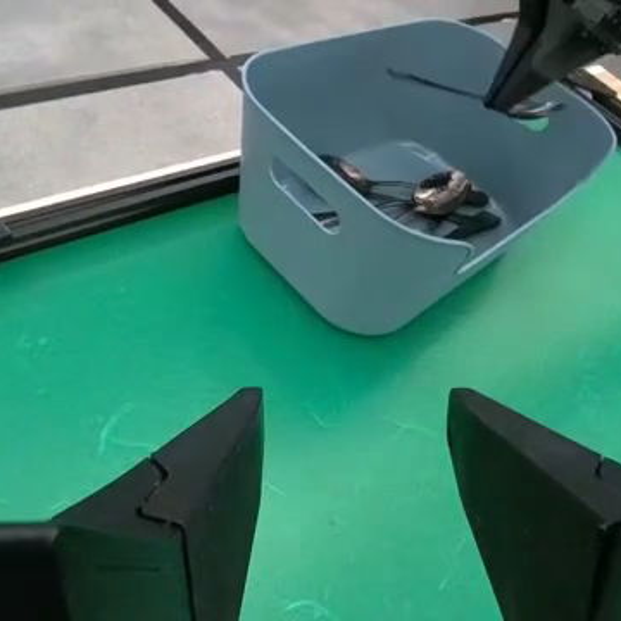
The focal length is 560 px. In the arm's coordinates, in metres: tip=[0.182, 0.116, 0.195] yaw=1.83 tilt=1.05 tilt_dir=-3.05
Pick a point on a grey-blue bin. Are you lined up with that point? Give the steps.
Grey-blue bin: at (371, 269)
Going straight down, the gripper lands at: (210, 616)
Gap right in the image ~ 0.064 m
Gap up in the image ~ 0.168 m
Image right, in the arm's axes = (cos(yaw), sin(yaw)) = (cos(1.83), sin(1.83)) = (-0.256, 0.967)
Image up, in the arm's axes = (-sin(yaw), cos(yaw)) = (-0.967, -0.256)
Move = gap right * image right + gap up * image up = 0.064 * (-0.256, 0.967) + 0.168 * (-0.967, -0.256) = (-0.179, 0.019) m
Target = tip + move = (0.182, 0.116) + (-0.179, 0.019) = (0.003, 0.135) m
Length of the move = sqrt((-0.179)**2 + 0.019**2) = 0.180 m
Lined up (within 0.02 m)? 0.180 >= 0.02, so no
